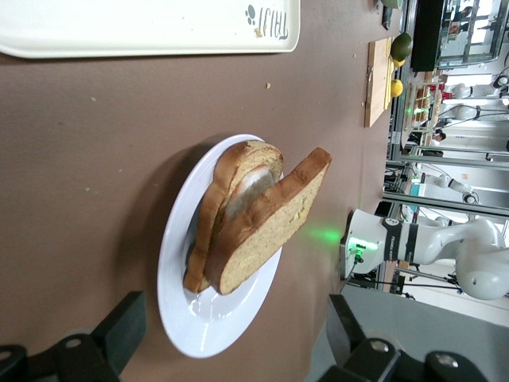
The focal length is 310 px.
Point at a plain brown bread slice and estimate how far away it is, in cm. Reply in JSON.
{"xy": [251, 238], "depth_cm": 24.4}
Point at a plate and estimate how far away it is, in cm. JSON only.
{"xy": [202, 322], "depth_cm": 28.8}
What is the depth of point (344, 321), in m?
0.123
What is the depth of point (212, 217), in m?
0.261
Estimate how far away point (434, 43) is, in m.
1.707
